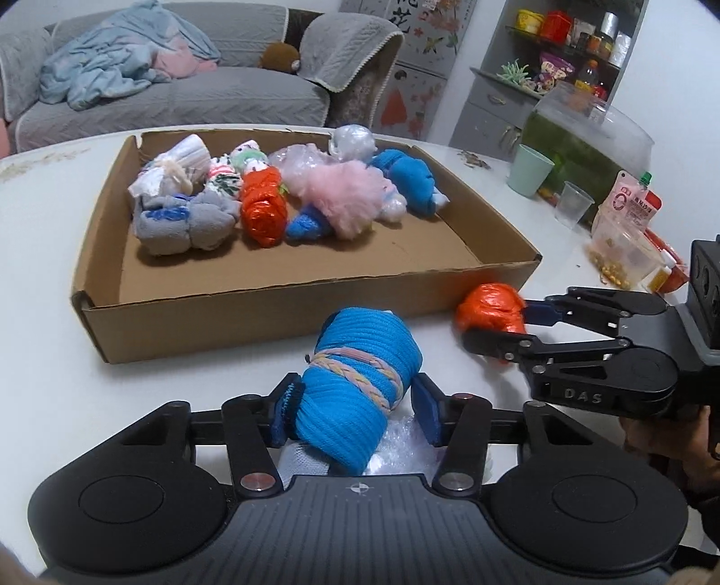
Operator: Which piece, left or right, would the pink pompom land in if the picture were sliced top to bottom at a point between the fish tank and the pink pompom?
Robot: left
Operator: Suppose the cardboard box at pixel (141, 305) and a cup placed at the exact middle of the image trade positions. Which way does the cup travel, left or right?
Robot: left
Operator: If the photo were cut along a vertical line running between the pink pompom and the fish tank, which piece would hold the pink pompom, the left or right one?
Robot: left
